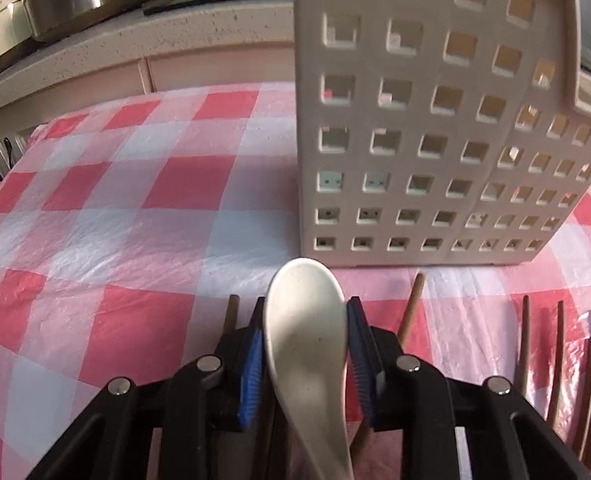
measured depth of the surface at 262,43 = 25.9 centimeters.
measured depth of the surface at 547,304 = 13.2 centimeters.
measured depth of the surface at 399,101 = 8.1 centimeters.
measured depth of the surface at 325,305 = 11.6 centimeters.
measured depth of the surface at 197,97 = 29.0 centimeters.
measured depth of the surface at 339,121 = 8.8 centimeters.
